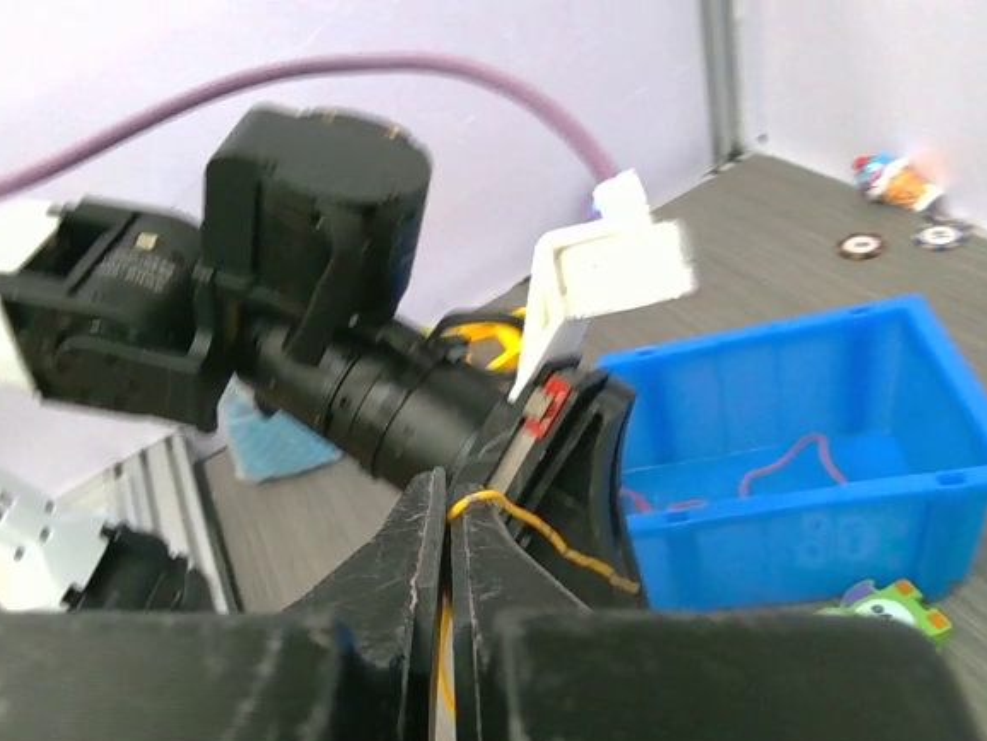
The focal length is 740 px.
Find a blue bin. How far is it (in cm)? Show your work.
Location: (847, 385)
Edges: (797, 319), (849, 586)
Span in the image = sqrt((849 - 797)^2 + (586 - 319)^2) = 272 px
Actual span ≈ 16.8 cm
Depth = focal length * actual span / span in the image = 740 * 16.8 / 272 = 45.7 cm
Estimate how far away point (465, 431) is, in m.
0.260
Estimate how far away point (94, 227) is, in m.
0.287
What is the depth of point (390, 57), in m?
0.683
